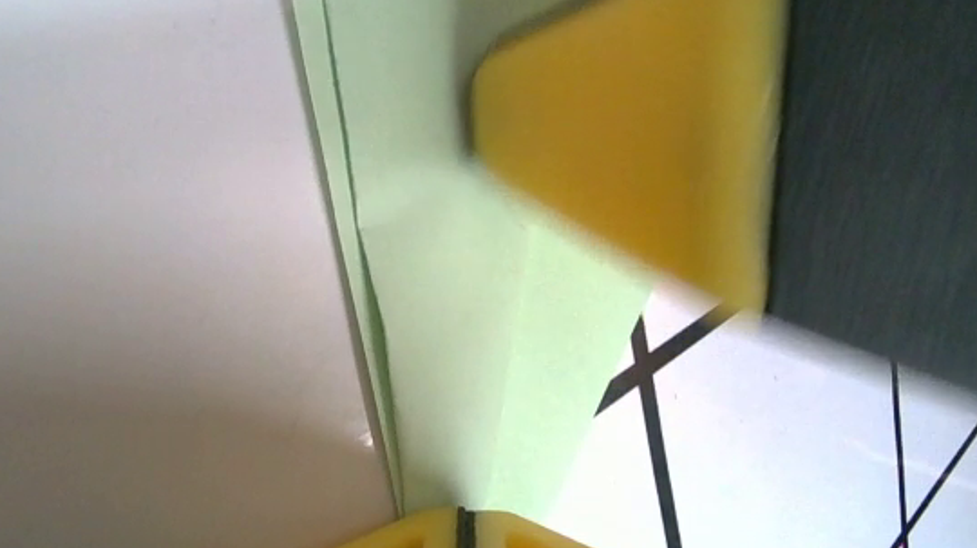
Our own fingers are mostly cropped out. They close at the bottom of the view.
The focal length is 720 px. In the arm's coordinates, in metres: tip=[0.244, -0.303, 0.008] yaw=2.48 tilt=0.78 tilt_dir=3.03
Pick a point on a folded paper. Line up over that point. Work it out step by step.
Folded paper: at (476, 373)
Spot straight below the gripper: (449, 538)
Offset right in the picture ≈ 0.005 m
Offset up in the picture ≈ 0.023 m
Picture right, in the arm's axes = (cos(yaw), sin(yaw)) = (cos(2.48), sin(2.48)) = (-0.789, 0.614)
Picture up, in the arm's axes = (-sin(yaw), cos(yaw)) = (-0.614, -0.789)
Move = offset right × picture right + offset up × picture up = 0.005 × (-0.789, 0.614) + 0.023 × (-0.614, -0.789) = (-0.018, -0.015) m
Target = tip + move = (0.244, -0.303) + (-0.018, -0.015) = (0.226, -0.318) m
Length of the move = √((-0.018)² + (-0.015)²) = 0.023 m
Lined up before moving (within 0.02 m)? 0.023 ≥ 0.02, so no
